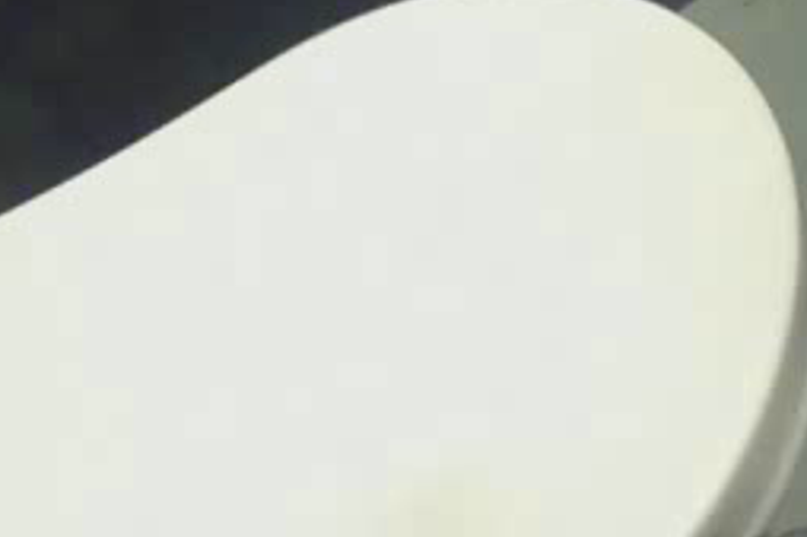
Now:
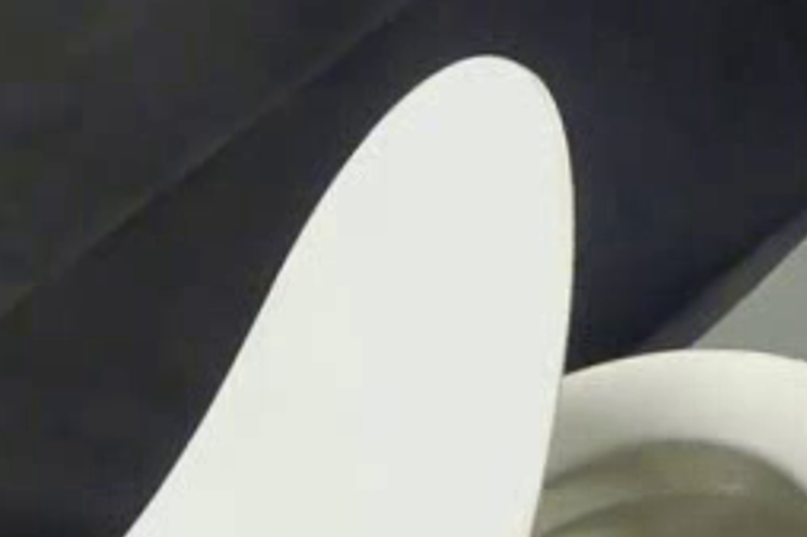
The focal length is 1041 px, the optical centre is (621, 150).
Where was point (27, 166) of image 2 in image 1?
out of view
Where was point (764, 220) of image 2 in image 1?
out of view
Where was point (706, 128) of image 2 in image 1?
out of view
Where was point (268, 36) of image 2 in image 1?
out of view
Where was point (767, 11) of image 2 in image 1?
out of view
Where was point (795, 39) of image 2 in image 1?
out of view
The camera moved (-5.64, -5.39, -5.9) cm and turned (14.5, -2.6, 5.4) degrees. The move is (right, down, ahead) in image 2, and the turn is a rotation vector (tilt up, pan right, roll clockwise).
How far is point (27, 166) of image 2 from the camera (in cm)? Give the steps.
In image 1: out of view, so can't triangulate
Depth ~ 88.7 cm
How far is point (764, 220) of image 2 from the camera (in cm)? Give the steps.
In image 1: out of view, so can't triangulate
Depth ~ 124.3 cm
